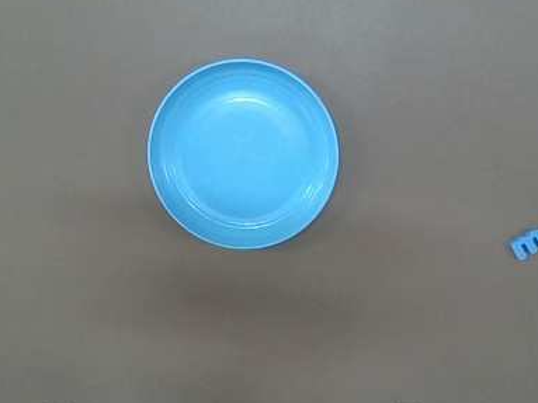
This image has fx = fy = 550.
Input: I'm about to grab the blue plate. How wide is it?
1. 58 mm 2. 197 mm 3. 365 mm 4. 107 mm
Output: 2
